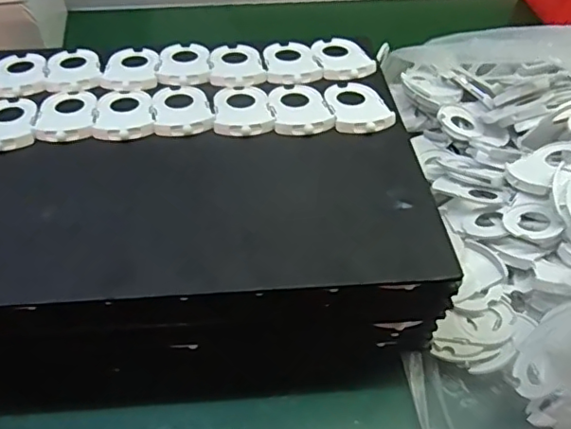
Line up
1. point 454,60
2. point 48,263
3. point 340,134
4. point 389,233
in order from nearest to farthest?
point 48,263
point 389,233
point 340,134
point 454,60

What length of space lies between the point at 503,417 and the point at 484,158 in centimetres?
28.2

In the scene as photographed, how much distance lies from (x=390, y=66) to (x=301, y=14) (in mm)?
439

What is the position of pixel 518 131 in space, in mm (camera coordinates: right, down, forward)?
(259, -91, 641)

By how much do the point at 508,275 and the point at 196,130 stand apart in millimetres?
327

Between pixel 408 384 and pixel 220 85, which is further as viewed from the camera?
pixel 220 85

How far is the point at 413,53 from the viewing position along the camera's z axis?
0.775 m

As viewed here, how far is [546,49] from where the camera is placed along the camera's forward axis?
648 mm

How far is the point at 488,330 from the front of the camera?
1.630 ft

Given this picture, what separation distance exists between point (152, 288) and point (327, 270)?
0.438ft

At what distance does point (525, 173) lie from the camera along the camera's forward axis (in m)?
0.579

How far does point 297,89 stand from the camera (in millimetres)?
584

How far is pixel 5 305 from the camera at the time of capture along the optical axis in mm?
387

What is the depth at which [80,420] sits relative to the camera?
1.479ft

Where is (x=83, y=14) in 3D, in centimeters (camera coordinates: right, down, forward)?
(-33.4, -32.7, 92.6)

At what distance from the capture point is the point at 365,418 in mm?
465

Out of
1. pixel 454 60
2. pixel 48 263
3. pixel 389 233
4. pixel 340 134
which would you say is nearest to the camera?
pixel 48 263

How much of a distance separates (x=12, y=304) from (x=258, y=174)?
22.6cm

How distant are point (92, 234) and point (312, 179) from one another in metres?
0.192

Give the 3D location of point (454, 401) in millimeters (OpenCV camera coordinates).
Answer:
(145, 161, 471)

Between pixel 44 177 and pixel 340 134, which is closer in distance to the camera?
pixel 44 177

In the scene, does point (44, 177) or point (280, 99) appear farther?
point (280, 99)

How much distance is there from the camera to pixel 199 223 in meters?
0.445
